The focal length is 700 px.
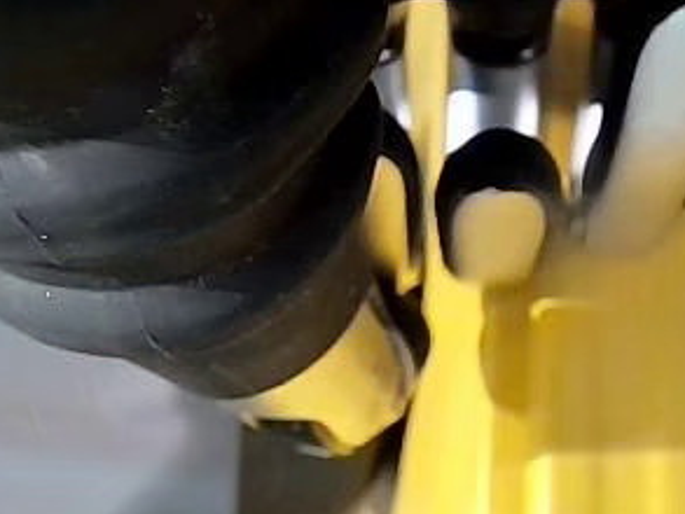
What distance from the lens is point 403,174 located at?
13.5 cm

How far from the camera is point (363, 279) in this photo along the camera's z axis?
4.32 inches

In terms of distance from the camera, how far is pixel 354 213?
3.36 inches

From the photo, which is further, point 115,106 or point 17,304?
point 17,304

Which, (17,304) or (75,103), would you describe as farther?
(17,304)

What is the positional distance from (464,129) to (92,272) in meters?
0.081

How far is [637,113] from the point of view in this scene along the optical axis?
106mm

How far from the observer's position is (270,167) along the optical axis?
2.58 inches

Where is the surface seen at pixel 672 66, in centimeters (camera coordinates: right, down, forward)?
(4.6, -2.7, 9.8)

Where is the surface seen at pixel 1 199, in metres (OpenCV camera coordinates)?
(-0.029, -0.005, 0.062)

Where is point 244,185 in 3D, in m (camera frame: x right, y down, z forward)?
(-0.009, -0.006, 0.065)

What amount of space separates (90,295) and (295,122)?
0.096 feet

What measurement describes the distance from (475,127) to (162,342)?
76 millimetres

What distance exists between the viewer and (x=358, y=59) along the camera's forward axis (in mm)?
72

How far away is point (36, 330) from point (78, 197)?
30mm

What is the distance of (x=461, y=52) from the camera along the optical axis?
0.417 ft

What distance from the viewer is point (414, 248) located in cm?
16.0

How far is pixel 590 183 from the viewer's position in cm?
12.3
